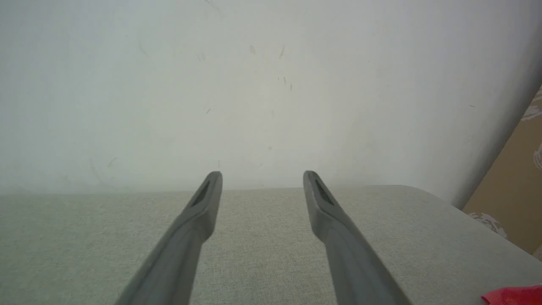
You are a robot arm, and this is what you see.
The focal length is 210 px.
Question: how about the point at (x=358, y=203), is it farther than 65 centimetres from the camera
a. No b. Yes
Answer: a.

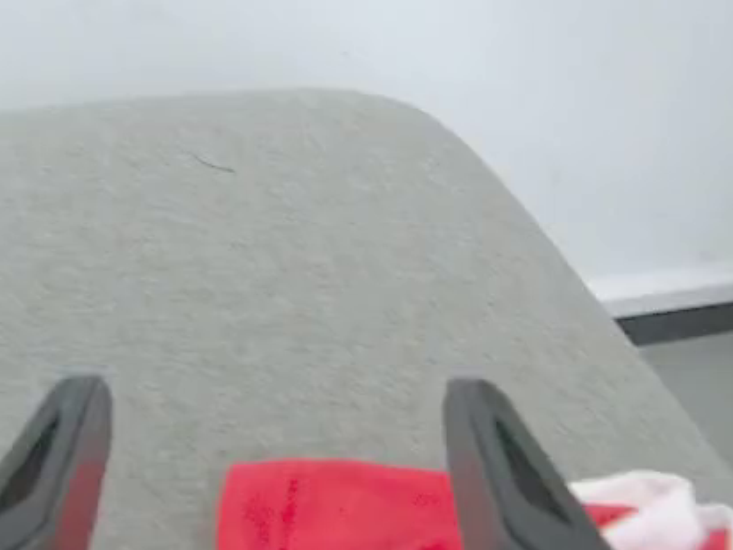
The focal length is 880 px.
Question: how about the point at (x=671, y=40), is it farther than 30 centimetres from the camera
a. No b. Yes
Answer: b.

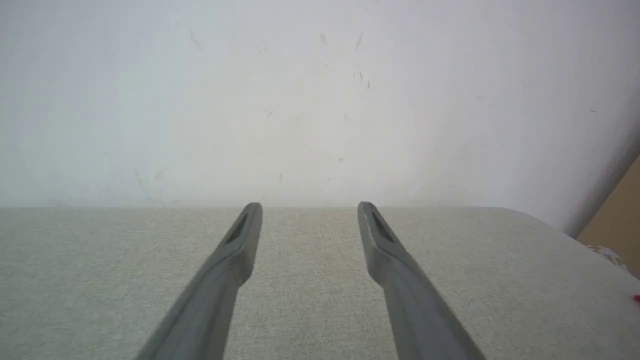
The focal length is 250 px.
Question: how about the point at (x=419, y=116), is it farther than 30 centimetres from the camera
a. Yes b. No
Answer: a.

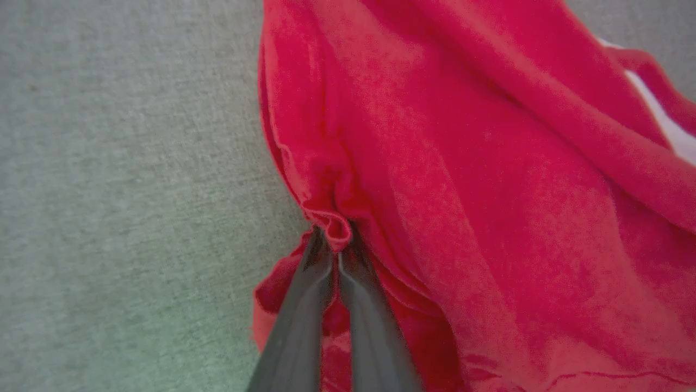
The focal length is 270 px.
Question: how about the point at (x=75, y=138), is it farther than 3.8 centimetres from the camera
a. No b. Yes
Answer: b.

